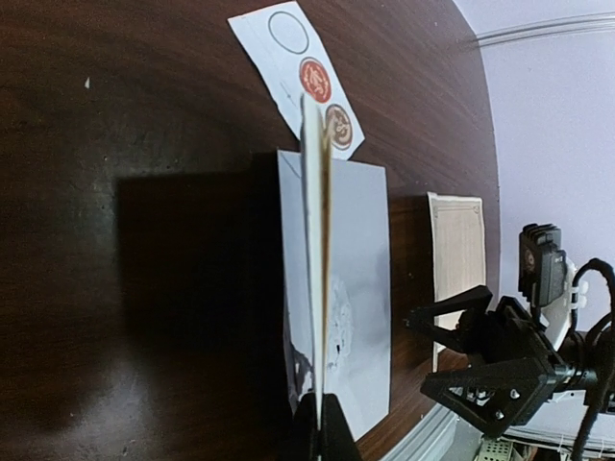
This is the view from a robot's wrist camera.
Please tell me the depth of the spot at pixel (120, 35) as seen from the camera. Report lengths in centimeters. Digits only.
10.5
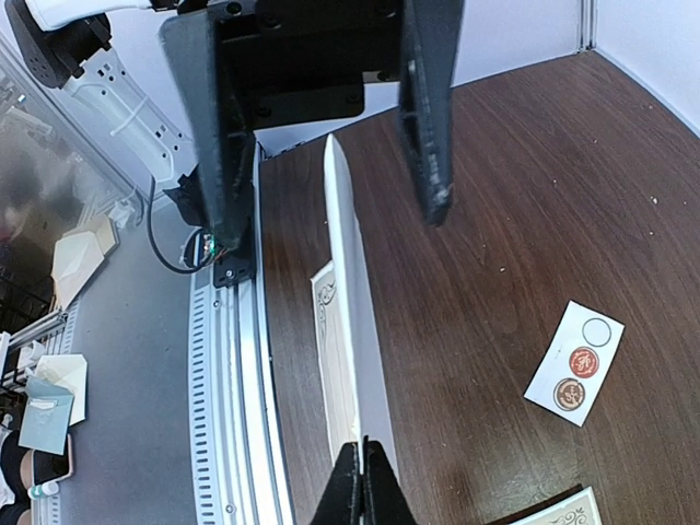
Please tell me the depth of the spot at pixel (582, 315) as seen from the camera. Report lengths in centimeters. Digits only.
33.5
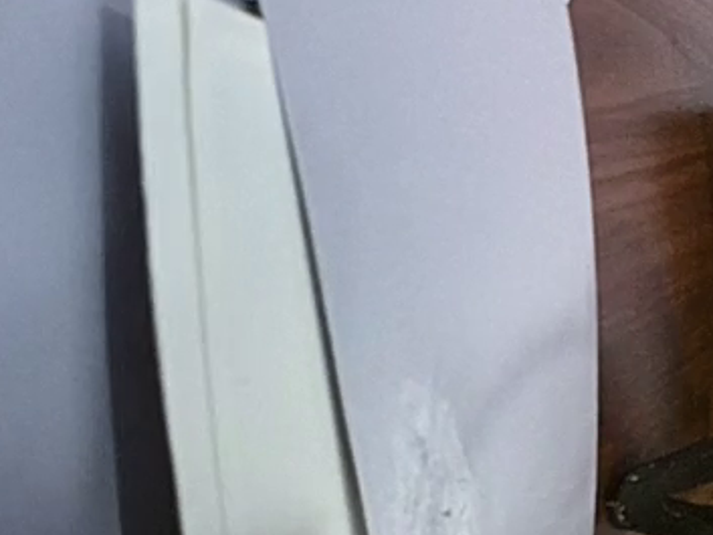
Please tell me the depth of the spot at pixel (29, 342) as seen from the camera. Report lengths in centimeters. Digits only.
7.6
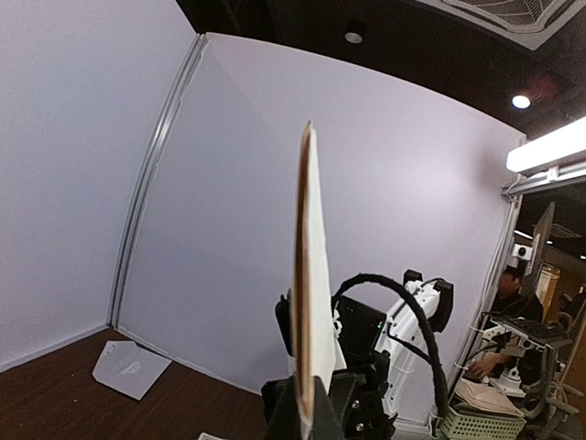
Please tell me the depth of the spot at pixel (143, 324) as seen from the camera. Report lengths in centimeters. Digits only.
82.0
